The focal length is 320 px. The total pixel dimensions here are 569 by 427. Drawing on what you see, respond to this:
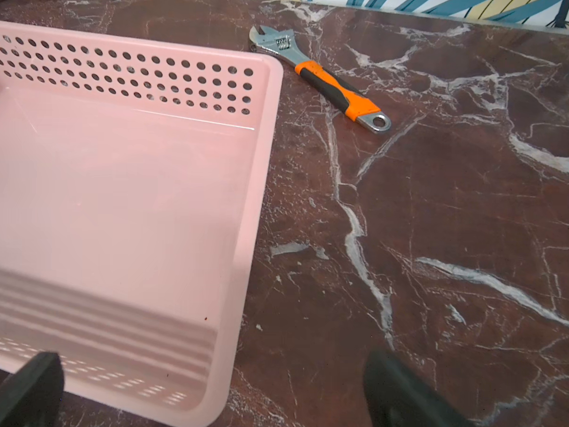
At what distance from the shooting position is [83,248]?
25.6cm

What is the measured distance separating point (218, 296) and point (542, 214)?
0.298 metres

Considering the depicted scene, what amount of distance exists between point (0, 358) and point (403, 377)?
19.1 centimetres

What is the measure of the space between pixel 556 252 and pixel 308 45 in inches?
12.13

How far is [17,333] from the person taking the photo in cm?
22.1

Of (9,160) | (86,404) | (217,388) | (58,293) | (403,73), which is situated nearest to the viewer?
(217,388)

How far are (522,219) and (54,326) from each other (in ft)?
1.353

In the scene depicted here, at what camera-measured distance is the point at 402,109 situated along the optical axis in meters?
0.381

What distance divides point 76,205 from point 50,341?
4.39 inches

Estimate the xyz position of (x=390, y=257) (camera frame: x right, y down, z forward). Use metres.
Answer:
(0.085, 0.033, 0.305)

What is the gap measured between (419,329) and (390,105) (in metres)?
0.218

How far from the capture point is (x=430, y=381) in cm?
27.0

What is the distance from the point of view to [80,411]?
214mm

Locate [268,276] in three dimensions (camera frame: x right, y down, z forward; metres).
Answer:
(-0.016, 0.048, 0.278)

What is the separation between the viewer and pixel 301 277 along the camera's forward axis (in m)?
0.283

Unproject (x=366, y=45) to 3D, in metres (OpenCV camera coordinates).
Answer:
(0.099, -0.198, 0.421)

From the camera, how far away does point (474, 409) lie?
0.268 meters

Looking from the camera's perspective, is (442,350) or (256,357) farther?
(442,350)

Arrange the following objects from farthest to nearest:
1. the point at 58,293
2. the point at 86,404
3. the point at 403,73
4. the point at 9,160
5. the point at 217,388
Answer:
the point at 403,73
the point at 9,160
the point at 58,293
the point at 86,404
the point at 217,388

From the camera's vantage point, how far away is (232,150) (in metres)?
0.321

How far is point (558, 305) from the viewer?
312mm

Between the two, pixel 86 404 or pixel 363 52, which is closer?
pixel 86 404
